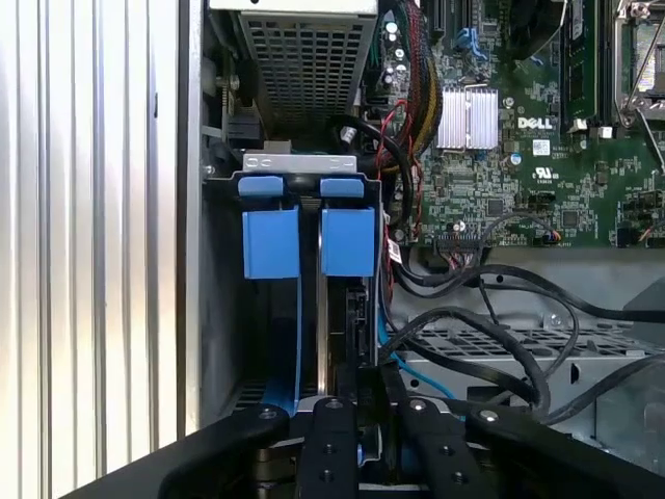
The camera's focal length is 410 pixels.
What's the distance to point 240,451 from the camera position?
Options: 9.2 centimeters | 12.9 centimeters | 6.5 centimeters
9.2 centimeters
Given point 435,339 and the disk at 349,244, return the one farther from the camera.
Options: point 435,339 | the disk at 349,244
point 435,339
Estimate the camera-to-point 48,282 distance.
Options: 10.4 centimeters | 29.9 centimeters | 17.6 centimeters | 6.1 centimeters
29.9 centimeters
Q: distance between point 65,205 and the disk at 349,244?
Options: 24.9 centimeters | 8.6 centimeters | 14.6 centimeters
24.9 centimeters
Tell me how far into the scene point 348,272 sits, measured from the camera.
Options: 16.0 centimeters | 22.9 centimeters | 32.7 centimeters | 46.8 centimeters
16.0 centimeters
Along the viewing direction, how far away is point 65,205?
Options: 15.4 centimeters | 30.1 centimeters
30.1 centimeters
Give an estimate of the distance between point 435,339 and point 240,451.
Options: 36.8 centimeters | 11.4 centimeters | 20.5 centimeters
20.5 centimeters
